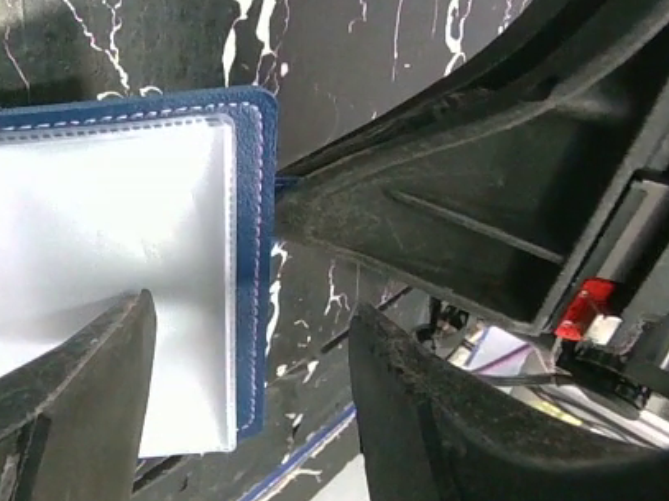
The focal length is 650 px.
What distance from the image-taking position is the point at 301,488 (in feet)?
1.234

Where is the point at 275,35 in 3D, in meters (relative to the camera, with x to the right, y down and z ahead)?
(-0.018, -0.065, 0.192)

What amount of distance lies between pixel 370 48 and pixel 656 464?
8.44 inches

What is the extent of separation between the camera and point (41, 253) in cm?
13.6

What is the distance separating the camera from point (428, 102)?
0.184 metres

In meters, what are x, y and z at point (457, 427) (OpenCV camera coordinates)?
(0.014, 0.020, 0.077)

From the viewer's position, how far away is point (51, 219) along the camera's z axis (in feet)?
0.435

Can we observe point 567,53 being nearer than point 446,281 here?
Yes

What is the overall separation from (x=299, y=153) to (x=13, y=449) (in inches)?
6.96

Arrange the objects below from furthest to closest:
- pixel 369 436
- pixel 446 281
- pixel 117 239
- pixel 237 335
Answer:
pixel 446 281, pixel 237 335, pixel 117 239, pixel 369 436

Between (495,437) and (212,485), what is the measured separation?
0.244m

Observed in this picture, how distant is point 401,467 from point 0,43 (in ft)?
0.363

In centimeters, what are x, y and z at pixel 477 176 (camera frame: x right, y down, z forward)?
(3.6, -1.9, 17.0)

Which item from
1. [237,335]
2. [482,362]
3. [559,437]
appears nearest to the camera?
[559,437]

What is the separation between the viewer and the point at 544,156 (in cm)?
16.7

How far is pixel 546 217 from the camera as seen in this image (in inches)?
6.88

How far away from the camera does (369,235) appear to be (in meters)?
0.181

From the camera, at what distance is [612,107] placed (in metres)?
0.153

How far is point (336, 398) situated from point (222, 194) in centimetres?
24.6

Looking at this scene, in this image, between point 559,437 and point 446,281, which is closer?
point 559,437

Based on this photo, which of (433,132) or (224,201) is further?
(433,132)

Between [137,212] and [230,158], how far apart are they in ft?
0.079

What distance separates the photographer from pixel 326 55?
0.713ft
